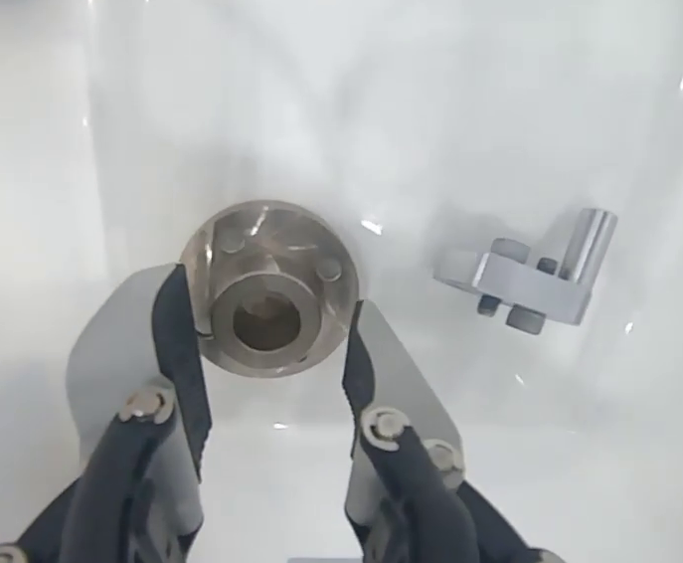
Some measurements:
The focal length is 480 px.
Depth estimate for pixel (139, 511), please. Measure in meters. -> 0.07
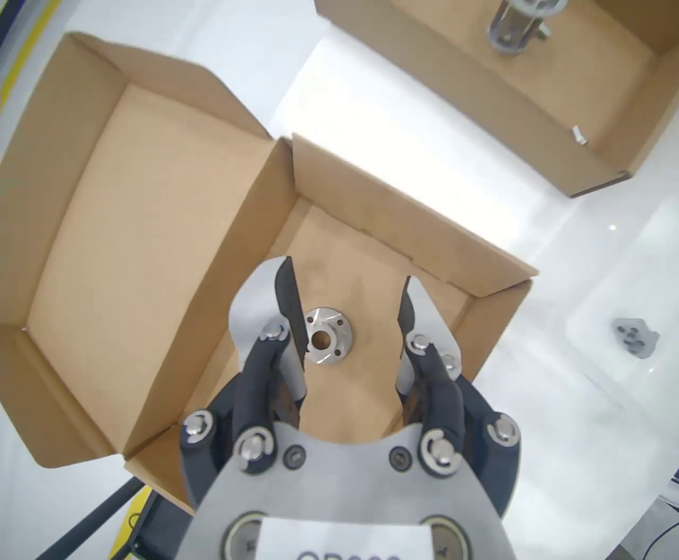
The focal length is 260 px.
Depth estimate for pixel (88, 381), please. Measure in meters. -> 0.22
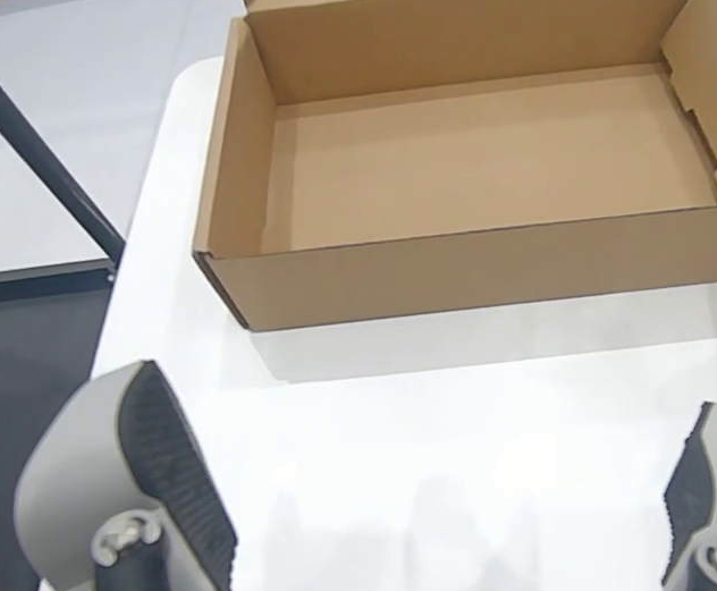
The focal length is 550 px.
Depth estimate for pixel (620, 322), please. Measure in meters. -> 0.28
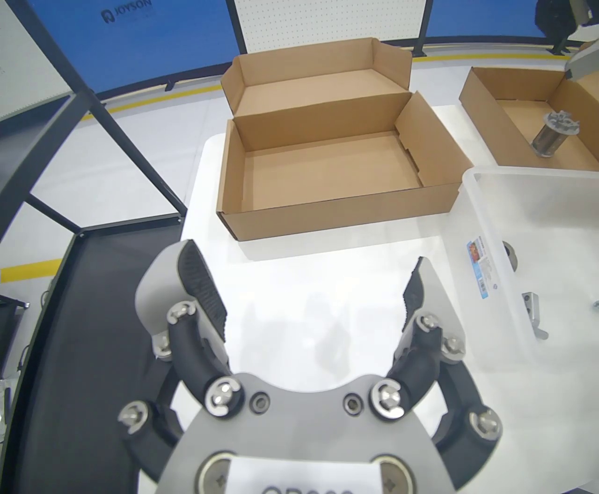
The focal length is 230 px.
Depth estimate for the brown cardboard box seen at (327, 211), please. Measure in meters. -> 0.28
